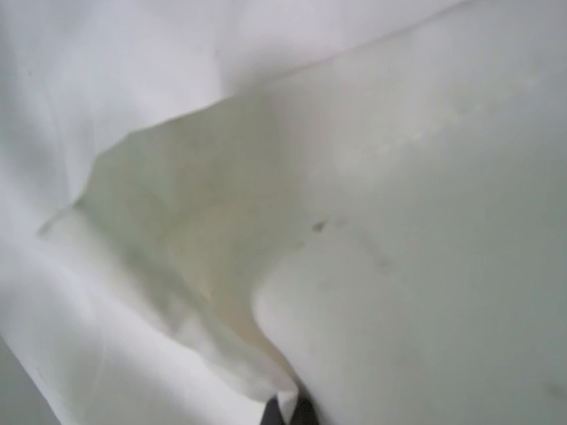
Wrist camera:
Looking at this photo, what's the depth of point [430, 36] in cm?
Approx. 6.7 cm
Estimate the distance between the camera and point [47, 98]. Measure in cm.
Approx. 13.8 cm
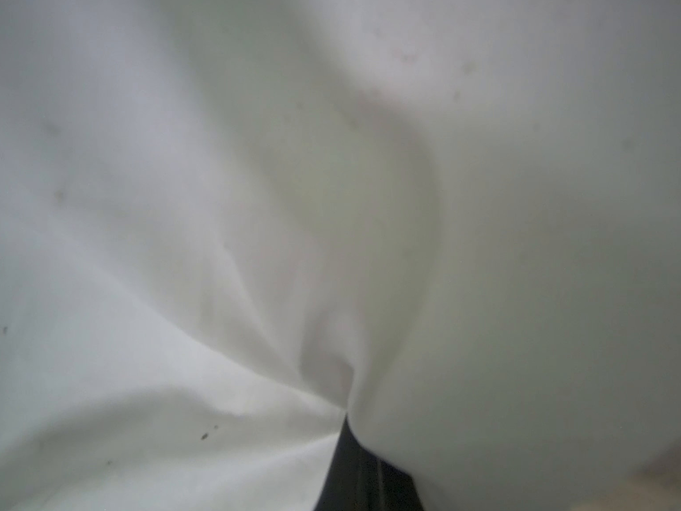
Looking at this photo, what's the depth of point [114, 353] in cm?
Approx. 10.0 cm
Estimate the distance between the camera and point [394, 474]. Measure in cm.
Approx. 6.5 cm
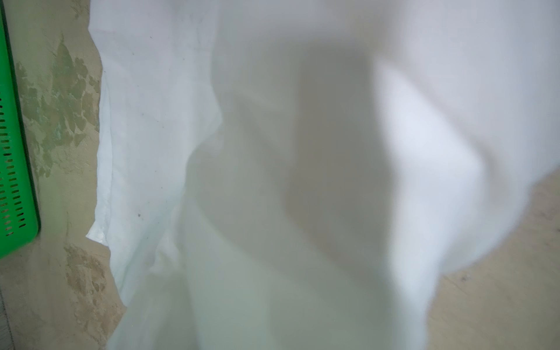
Looking at this photo, what's the depth of point [289, 301] in cm?
Approx. 15.6 cm
Estimate the distance between the camera and point [127, 40]. Measure in cm.
Approx. 16.5 cm
